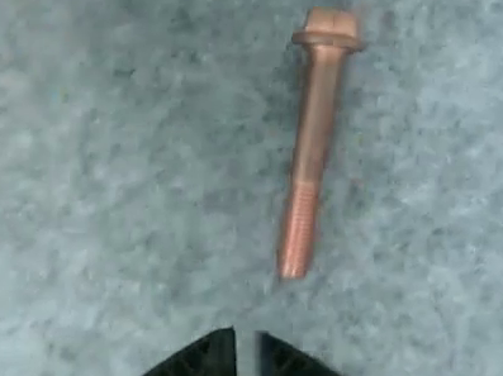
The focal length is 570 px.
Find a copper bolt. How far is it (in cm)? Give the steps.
Location: (312, 148)
Edge pixels: (313, 247), (330, 7)
Span in pixels = sqrt((330 - 313)**2 + (247 - 7)**2) = 241 px
Physical span ~ 6.7 cm
Distance from the camera = focal length * physical span / span in pixels = 570 * 6.7 / 241 = 15.8 cm
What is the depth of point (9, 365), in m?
0.188
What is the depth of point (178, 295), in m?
0.182
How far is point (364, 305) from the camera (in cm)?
18.0
